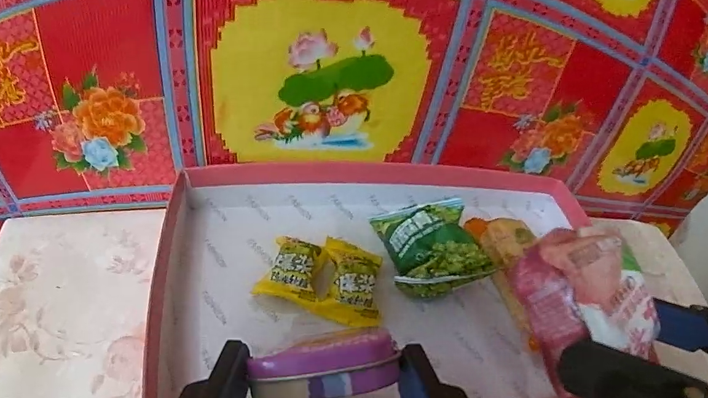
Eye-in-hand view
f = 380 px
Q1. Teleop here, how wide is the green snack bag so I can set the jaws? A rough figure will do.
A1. 5cm

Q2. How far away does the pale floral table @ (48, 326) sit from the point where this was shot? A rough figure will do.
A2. 17cm

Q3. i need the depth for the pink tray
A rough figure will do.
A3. 15cm

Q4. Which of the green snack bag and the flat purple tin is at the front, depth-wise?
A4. the flat purple tin

